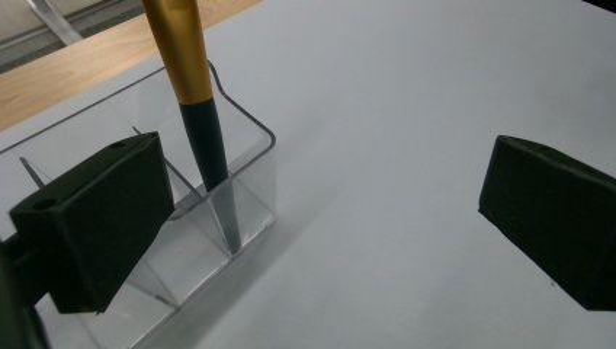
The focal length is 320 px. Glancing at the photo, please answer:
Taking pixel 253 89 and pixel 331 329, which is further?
pixel 253 89

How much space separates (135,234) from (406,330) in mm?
169

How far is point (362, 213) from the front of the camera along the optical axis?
0.738ft

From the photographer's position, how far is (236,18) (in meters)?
0.342

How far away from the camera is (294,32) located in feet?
1.089

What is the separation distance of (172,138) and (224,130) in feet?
0.106

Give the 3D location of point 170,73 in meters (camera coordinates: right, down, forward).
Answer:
(-0.060, -0.044, 0.137)

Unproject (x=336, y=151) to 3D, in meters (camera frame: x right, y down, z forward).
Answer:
(0.022, -0.018, 0.252)

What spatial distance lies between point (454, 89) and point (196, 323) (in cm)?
28.7

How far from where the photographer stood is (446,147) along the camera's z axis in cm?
26.0

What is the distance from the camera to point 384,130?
267 millimetres

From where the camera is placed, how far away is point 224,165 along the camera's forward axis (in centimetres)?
17.1

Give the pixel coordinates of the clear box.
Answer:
(252, 211)

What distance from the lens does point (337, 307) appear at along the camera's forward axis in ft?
0.624

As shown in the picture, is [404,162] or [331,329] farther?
[404,162]

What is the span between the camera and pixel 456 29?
0.351m

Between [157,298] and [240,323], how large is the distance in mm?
48
